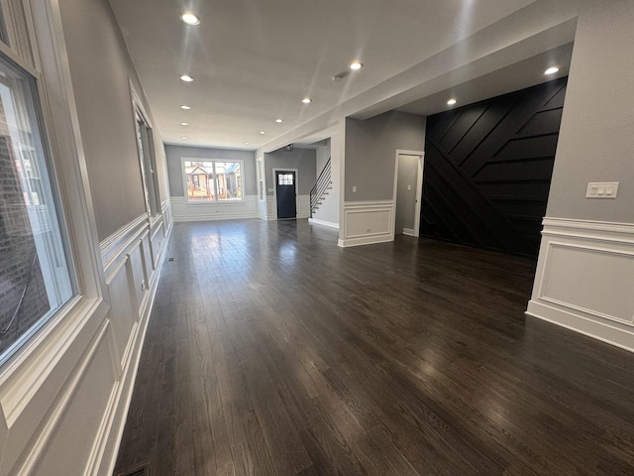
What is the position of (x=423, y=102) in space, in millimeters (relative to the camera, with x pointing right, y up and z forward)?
(2022, 2568, 4898)

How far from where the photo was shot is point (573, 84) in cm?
217

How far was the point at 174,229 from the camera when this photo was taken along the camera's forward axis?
816 cm

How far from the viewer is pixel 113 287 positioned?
1571mm

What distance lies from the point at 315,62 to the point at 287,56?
1.27 feet

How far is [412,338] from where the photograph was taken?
7.23 ft

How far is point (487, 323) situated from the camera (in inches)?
95.4

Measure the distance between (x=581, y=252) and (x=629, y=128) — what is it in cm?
100

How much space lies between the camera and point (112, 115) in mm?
2078

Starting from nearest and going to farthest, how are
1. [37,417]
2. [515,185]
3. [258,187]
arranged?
[37,417] < [515,185] < [258,187]

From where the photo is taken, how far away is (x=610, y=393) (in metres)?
1.64

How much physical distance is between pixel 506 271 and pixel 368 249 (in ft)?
7.66

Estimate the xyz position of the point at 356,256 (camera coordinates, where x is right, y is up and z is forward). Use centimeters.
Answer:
(73, -34, 482)

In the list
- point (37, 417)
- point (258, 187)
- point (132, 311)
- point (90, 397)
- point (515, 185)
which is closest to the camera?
point (37, 417)

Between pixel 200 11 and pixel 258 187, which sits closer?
pixel 200 11

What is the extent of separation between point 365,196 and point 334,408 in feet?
15.0

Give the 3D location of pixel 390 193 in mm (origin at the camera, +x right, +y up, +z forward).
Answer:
(1686, 1007, 5895)

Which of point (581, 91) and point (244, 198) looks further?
point (244, 198)

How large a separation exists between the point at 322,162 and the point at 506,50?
300 inches

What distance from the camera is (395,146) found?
5727 millimetres

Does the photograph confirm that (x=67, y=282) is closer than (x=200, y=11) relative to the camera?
Yes

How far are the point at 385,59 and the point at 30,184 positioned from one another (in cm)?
364

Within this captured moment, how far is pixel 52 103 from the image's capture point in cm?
106
